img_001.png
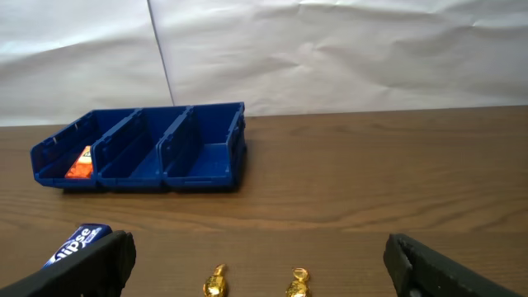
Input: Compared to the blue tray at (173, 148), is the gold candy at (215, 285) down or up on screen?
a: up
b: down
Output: b
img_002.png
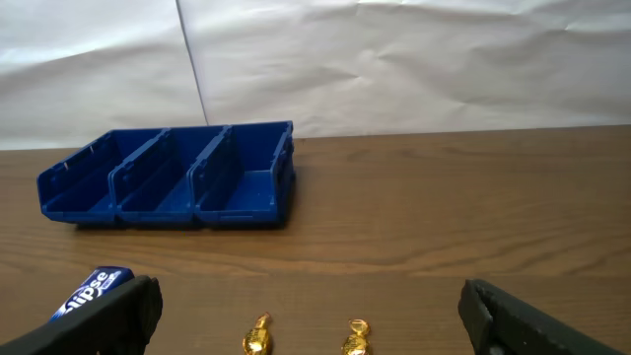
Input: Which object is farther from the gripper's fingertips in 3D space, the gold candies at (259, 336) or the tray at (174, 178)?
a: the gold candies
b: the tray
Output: b
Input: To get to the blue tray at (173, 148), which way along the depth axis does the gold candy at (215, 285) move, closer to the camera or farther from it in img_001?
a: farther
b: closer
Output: a
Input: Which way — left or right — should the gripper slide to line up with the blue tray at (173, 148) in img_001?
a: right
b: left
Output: b
